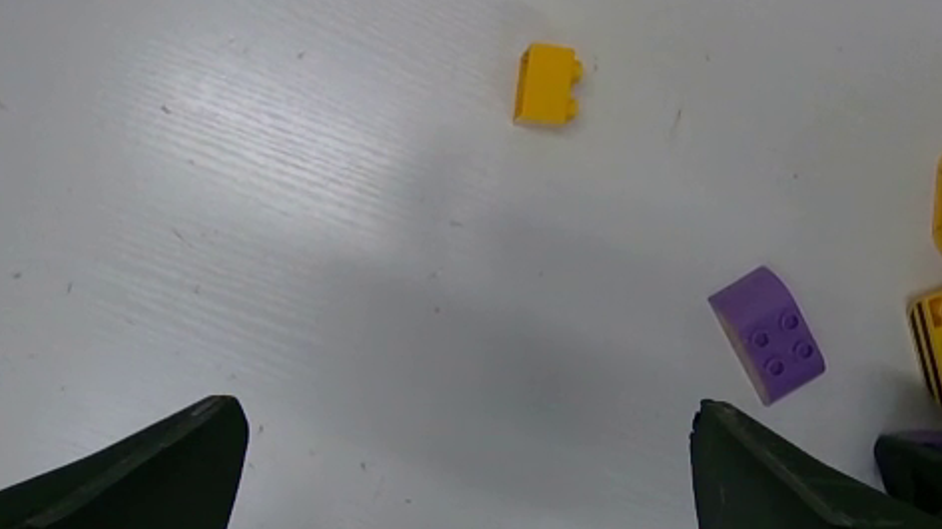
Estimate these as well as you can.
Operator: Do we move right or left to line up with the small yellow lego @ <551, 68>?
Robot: Right
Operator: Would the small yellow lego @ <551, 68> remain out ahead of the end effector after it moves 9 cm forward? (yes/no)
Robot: Yes
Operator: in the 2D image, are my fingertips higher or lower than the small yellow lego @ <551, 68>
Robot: Lower
